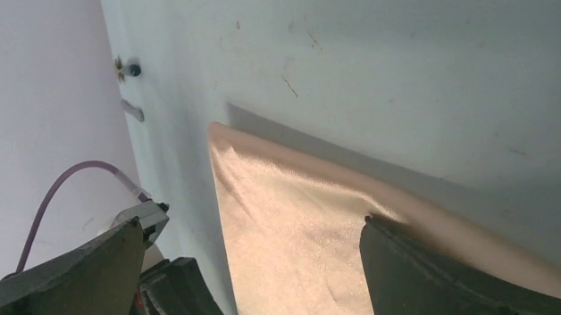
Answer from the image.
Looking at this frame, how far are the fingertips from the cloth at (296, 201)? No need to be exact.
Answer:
approximately 0.04 m
